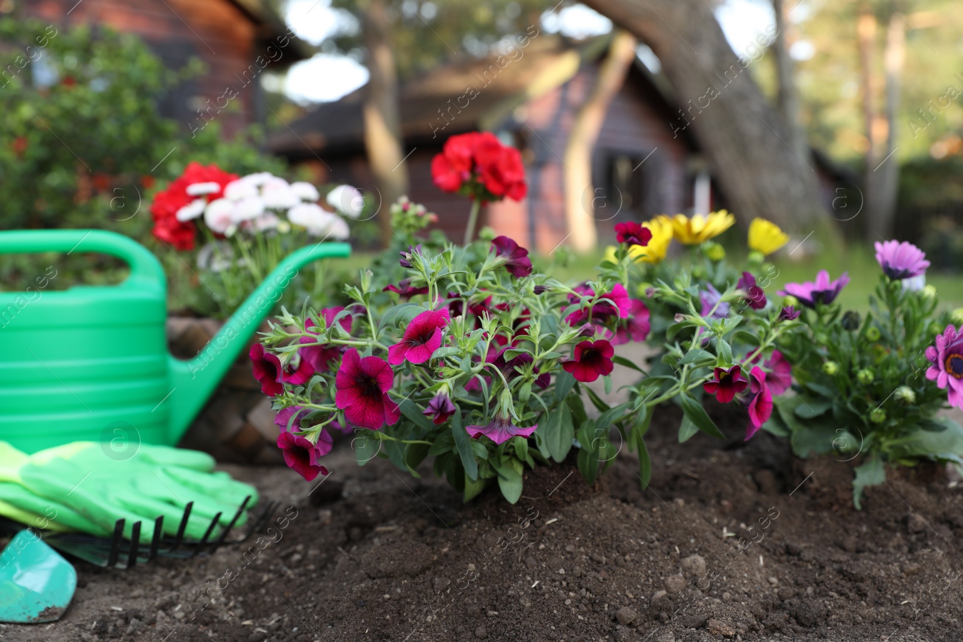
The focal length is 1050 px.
From where this photo was taken, how far away is the red geranium flower at <479, 168>? Roughly is fine. Reply in plain English.
Answer:
The z-distance from the camera to the red geranium flower at <479, 168> is 100 centimeters.
please estimate depth for the watering can spout at <235, 337>
Roughly is fine. Reply in plain English.
Answer:
The camera's distance to the watering can spout at <235, 337> comes out to 99 centimeters.
How far is the petunia plant at <452, 367> from where the picture was taken? Roughly is fine. Reply in plain English.
Answer:
The petunia plant at <452, 367> has a depth from the camera of 83 centimeters.
Report the point-to-point distance between point <111, 508> and the petunia plant at <452, 367>. Roughly is fine. Reply in plain English.
Answer:
Measured point to point, point <111, 508> and the petunia plant at <452, 367> are 33 centimeters apart.
Depth to point <821, 340>, please. Roughly is fine. Reply in plain English.
Answer:
From the lens, point <821, 340> is about 91 centimeters away.
Which is farther away in this picture, point <111, 508> or point <244, 391>? Reply in plain English.
Answer:
From the camera's viewpoint, the farther of point <111, 508> and point <244, 391> is point <244, 391>.
